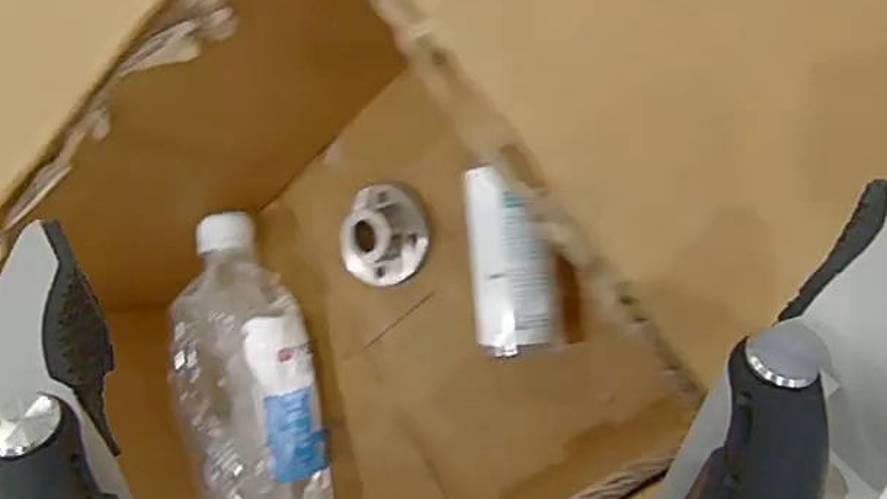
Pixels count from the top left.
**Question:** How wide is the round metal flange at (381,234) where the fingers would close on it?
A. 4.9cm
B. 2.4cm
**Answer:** A

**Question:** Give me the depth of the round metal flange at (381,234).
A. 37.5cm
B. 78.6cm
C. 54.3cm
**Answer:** A

